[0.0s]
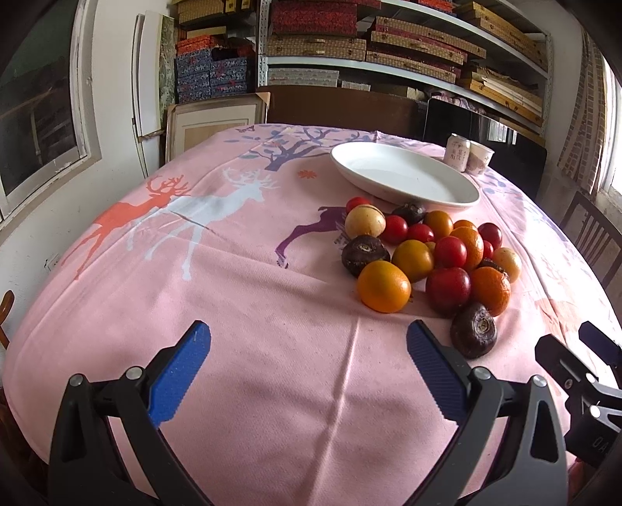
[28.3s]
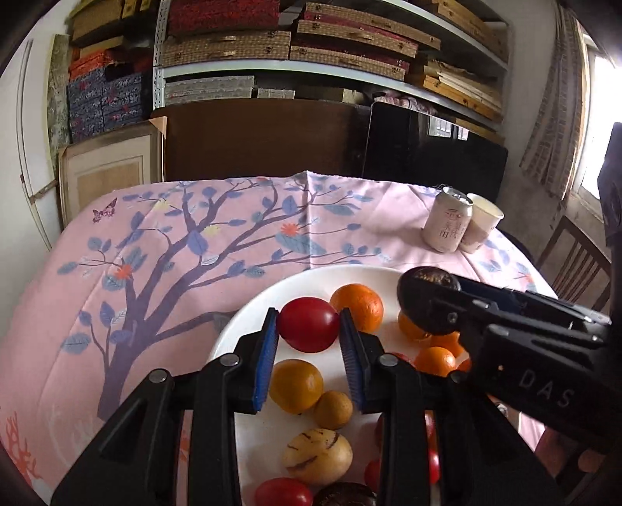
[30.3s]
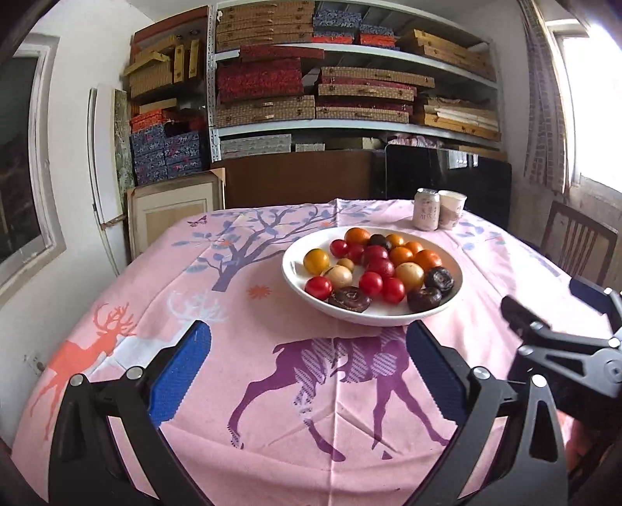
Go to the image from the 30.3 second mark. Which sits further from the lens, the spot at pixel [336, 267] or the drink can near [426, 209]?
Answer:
The drink can near [426, 209], I'd say.
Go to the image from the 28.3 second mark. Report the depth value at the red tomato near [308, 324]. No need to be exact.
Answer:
About 4 inches from the camera.
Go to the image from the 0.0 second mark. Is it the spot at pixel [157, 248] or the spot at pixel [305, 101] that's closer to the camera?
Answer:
The spot at pixel [157, 248].
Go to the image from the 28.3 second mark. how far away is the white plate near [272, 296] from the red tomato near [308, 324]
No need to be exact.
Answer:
About 4 inches.
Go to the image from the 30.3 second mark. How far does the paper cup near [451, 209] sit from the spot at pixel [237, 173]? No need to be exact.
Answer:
Just about 42 inches.
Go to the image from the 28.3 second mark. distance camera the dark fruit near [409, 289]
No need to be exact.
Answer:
About 5 inches.
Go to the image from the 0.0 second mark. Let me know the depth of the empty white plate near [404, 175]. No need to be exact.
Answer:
That's 15 inches.
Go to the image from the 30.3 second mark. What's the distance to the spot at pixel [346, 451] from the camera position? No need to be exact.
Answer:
5 inches, roughly.
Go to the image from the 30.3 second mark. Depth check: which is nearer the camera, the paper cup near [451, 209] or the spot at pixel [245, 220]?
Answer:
Looks like the paper cup near [451, 209].
